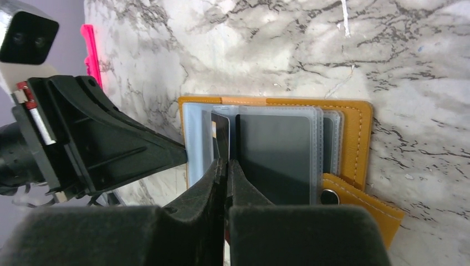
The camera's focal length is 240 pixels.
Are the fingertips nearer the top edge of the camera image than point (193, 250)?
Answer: yes
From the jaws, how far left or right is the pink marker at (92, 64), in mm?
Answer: left by 252
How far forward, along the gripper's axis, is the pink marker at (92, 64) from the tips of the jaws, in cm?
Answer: 29
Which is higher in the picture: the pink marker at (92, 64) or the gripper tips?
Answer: the pink marker at (92, 64)
